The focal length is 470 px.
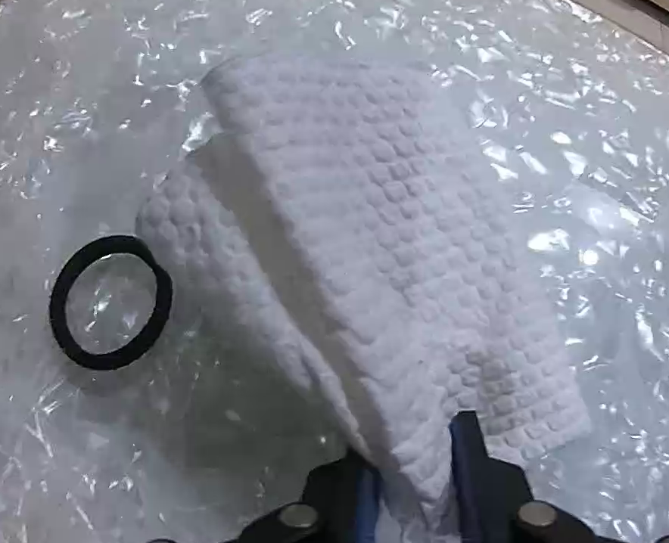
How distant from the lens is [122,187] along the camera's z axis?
0.168 meters

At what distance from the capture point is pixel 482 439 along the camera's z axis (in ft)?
0.304

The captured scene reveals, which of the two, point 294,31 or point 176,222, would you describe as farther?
point 294,31

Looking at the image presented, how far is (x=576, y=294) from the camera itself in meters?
0.156

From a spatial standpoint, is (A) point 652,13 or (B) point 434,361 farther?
(A) point 652,13

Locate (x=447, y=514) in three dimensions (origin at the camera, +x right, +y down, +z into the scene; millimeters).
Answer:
(22, 51, 86)

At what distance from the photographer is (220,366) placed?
143 millimetres

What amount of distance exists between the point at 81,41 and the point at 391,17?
169 millimetres

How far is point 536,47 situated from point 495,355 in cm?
19.1

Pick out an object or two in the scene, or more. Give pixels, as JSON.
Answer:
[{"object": "black ring", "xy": [111, 302]}]

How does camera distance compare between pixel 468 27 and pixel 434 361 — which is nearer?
pixel 434 361

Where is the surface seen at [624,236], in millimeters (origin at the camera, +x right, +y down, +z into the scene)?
(120, -17, 167)

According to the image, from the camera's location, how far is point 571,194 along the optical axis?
0.174 m

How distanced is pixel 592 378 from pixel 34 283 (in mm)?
210

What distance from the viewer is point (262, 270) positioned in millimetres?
88

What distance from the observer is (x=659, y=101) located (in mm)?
206

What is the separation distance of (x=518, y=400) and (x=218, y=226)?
0.082 meters

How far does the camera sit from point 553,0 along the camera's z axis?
236 millimetres
